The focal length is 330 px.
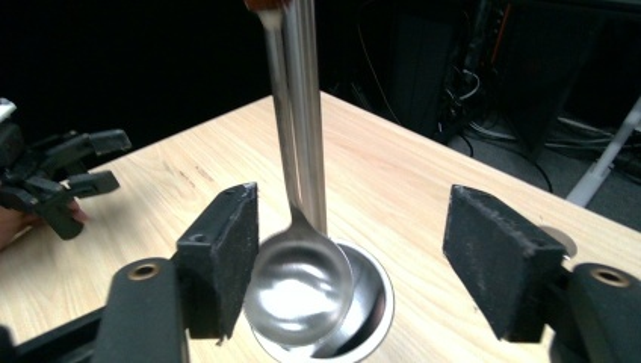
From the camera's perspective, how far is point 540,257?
0.214 ft

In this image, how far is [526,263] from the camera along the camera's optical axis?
66 millimetres

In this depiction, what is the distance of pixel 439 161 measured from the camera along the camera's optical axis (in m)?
0.495

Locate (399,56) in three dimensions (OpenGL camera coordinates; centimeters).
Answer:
(35.0, 54.5, -141.8)

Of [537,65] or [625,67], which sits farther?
[625,67]

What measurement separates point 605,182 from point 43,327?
6.502 feet

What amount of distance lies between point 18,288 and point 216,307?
43.2 centimetres

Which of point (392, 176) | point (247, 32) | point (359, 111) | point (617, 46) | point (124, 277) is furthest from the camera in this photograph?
point (617, 46)

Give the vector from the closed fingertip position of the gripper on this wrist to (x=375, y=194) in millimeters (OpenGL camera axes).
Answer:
(68, -8, -334)

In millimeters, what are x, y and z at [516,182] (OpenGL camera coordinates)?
(273, 0, -452)

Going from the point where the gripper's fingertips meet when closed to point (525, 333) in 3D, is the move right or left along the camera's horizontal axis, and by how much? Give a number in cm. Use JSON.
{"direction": "right", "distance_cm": 3.7}

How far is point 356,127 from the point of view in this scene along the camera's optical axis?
577 millimetres

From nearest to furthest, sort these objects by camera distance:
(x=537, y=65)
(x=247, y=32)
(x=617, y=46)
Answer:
(x=247, y=32) < (x=537, y=65) < (x=617, y=46)

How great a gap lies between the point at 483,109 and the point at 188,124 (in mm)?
1488

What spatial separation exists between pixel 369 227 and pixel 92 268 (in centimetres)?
32.6

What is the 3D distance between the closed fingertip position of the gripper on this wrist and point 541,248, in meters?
0.059

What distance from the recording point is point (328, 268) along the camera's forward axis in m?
0.199

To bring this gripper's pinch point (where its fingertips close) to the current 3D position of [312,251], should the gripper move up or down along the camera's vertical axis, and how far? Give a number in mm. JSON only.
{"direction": "down", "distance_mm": 35}

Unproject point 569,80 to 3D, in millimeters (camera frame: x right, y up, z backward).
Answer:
(900, 366, -1171)

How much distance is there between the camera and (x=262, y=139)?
0.560 m

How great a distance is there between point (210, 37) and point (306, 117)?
102.9cm

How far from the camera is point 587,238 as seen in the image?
1.230 feet

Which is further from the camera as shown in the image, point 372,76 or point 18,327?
point 372,76

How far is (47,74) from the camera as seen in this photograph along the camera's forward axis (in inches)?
32.10

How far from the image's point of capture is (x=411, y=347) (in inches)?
11.57

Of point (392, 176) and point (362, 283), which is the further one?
point (392, 176)

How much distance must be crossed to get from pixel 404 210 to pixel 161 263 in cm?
38.3
